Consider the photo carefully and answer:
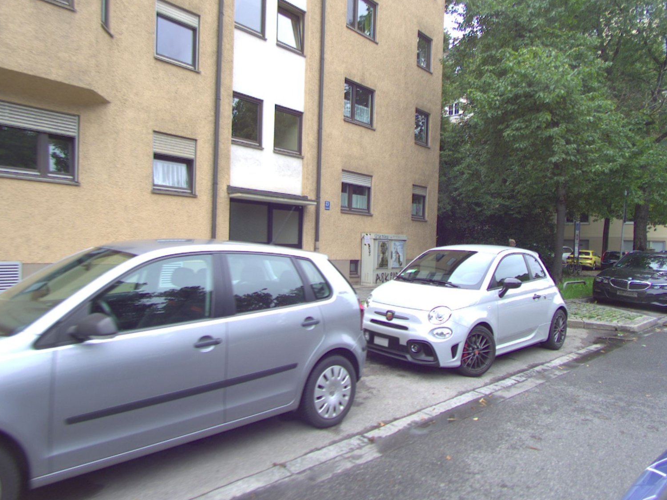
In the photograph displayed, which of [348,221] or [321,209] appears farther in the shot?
[348,221]

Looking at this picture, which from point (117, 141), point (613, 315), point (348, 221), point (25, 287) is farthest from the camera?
point (348, 221)

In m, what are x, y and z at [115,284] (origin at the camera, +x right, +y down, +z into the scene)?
(-1.25, 0.19, 2.45)

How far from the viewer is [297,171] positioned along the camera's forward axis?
12.4 metres

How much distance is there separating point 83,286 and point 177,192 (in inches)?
300

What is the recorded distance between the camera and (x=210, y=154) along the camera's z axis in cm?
1025

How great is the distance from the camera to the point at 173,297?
3784mm

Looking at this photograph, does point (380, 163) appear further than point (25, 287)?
Yes

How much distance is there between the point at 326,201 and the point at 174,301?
31.7ft

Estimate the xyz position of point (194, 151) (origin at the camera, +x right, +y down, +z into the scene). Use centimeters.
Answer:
(-322, -219, 1001)

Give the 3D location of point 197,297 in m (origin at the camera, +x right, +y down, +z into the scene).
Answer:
(-1.36, 0.45, 4.30)

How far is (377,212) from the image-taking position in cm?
1504

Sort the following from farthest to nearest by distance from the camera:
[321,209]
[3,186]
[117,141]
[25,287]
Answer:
[321,209]
[117,141]
[3,186]
[25,287]

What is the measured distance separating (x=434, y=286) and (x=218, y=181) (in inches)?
258

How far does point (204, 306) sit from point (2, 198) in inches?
216

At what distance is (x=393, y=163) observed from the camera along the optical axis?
15566mm

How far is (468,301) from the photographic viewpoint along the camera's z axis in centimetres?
519

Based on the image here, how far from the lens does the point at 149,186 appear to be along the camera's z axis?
9187 millimetres

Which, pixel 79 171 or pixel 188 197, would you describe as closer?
pixel 79 171

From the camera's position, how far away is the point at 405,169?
53.1 feet

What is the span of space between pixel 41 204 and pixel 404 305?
22.2ft

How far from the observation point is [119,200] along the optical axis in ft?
28.7

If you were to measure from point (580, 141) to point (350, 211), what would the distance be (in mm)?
6332
